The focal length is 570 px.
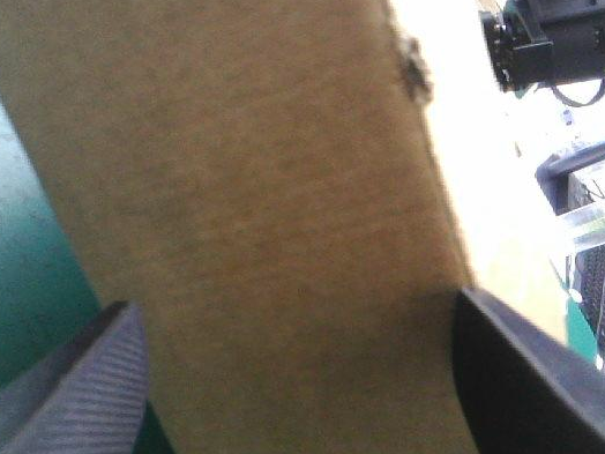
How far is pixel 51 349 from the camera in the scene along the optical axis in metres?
0.318

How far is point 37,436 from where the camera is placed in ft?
0.244

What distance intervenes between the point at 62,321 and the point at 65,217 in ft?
0.723

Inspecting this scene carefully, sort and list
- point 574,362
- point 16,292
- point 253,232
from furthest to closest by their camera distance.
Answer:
point 16,292, point 253,232, point 574,362

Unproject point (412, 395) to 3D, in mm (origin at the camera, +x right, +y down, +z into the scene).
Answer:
(24, 37, 131)

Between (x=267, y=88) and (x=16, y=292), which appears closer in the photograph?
(x=267, y=88)

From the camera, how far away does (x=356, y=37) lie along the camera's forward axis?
0.337 feet

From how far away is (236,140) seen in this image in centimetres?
11.5

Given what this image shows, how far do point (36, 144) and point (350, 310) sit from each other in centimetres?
7.8

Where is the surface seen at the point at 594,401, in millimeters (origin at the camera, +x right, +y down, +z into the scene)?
(38, 23, 78)

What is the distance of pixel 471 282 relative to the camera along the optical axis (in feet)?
0.390

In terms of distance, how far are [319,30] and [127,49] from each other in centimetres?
3.9

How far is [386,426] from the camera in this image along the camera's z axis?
13.6cm

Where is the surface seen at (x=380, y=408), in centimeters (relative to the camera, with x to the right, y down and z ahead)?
(1.8, 4.1, 13.4)

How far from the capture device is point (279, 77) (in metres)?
0.108

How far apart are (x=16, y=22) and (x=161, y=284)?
6.4 centimetres

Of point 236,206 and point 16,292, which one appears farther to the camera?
point 16,292

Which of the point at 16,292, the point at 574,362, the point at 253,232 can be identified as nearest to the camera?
the point at 574,362

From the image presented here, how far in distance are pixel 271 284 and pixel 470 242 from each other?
43 millimetres

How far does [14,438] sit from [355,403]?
0.080 metres

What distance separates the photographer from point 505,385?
0.097 metres

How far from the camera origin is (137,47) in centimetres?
11.1
